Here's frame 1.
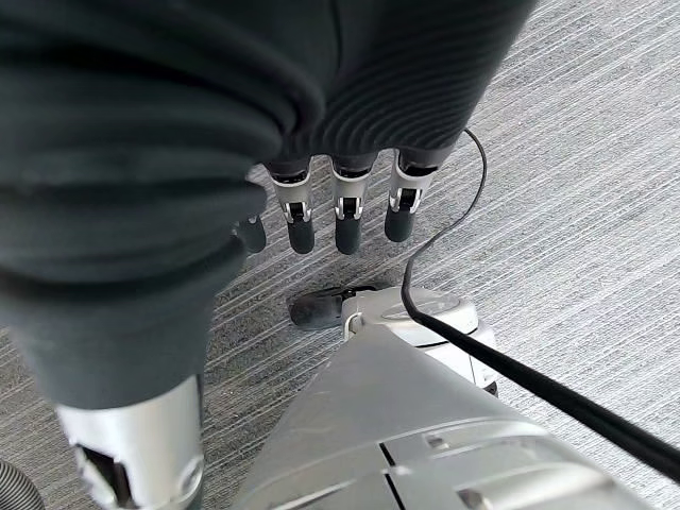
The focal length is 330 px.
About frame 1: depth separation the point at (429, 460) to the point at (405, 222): 3.8 inches
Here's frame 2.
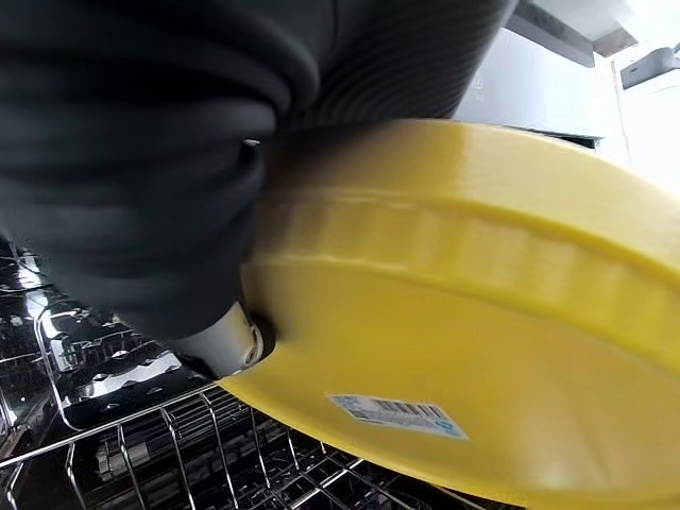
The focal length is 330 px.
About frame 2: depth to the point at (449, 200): 2.7 inches
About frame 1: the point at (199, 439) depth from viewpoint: 3.0 inches
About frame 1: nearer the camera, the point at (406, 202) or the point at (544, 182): the point at (406, 202)
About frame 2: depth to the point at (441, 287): 2.7 inches
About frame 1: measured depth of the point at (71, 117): 1.5 inches
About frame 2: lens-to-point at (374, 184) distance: 3.0 inches
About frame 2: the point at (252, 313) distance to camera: 4.7 inches
